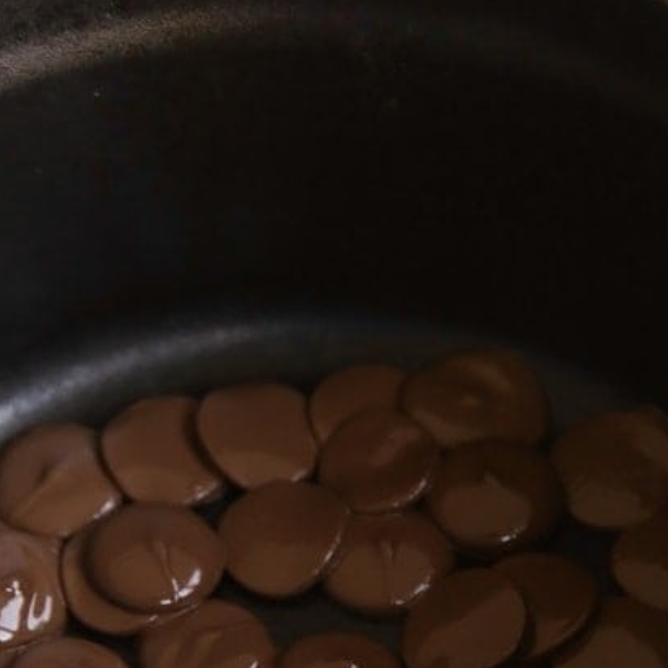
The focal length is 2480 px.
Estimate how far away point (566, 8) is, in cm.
52.6
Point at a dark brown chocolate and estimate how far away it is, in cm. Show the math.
Pixel: (477, 399)
Edge pixels: (402, 394), (546, 403)
Size in the image = sqrt((546 - 402)^2 + (403 - 394)^2) = 144 px
True size: about 3.4 cm
Distance from the camera = focal length * true size / size in the image = 2480 * 3.4 / 144 = 58.6 cm
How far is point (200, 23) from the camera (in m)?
0.543
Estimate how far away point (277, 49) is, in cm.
55.0
